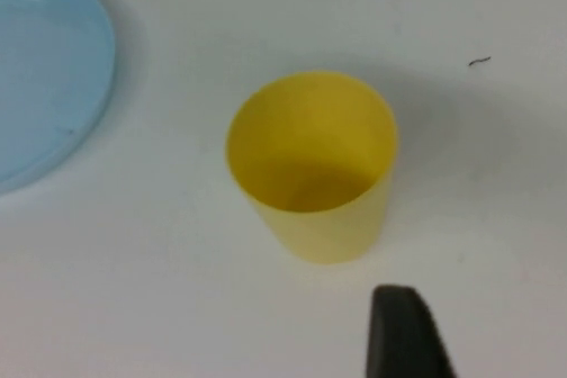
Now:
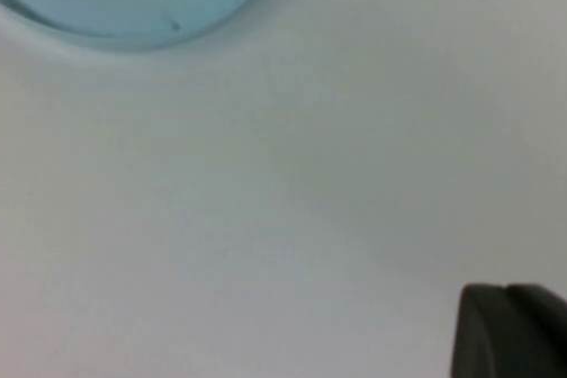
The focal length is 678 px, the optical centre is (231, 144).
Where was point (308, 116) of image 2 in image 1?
[346, 290]
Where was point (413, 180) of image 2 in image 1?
[470, 329]
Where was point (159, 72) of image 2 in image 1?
[195, 289]
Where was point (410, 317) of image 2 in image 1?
out of view
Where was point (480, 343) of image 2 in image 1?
on the gripper
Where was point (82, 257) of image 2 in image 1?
out of view
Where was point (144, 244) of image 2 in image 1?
out of view
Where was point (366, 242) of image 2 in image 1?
out of view
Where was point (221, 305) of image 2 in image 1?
out of view
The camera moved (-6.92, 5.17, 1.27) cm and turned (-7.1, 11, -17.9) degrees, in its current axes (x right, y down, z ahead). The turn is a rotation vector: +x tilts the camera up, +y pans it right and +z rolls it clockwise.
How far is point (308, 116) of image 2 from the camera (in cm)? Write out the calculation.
In image 1: (346, 290)
Lens distortion: small
Corrected for the turn = (346, 290) rotated by (7.1, -11, 17.9) degrees = (180, 212)
Parallax in x = 180 - 308 = -128 px
Pixels from centre = 180 - 231 = -51 px
Depth = (focal length * move right - pixels from centre * move ahead) / parallax = (678 * (-6.92) - (-51) * 1.27) / (-128) = (-4691.76 - (-64.77)) / (-128) = -4626.99 / (-128) = 36.1 cm
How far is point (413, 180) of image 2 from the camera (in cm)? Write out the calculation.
In image 1: (470, 329)
Lens distortion: small
Corrected for the turn = (470, 329) rotated by (7.1, -11, 17.9) degrees = (278, 277)
Parallax in x = 278 - 413 = -135 px
Pixels from centre = 278 - 231 = 47 px
Depth = (focal length * move right - pixels from centre * move ahead) / parallax = (678 * (-6.92) - 47 * 1.27) / (-135) = (-4691.76 - 59.69) / (-135) = -4751.45 / (-135) = 35.2 cm
